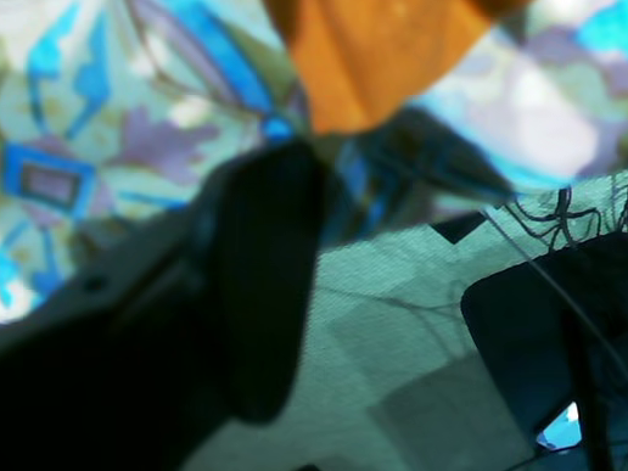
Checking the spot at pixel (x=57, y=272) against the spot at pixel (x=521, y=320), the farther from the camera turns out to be the spot at pixel (x=521, y=320).
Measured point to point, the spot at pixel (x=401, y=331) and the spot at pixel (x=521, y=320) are 18.2 cm apart.
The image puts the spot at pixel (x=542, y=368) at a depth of 93.9 cm.
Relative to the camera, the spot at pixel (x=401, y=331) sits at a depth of 99.2 cm.
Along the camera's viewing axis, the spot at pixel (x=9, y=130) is 12.9 cm out.
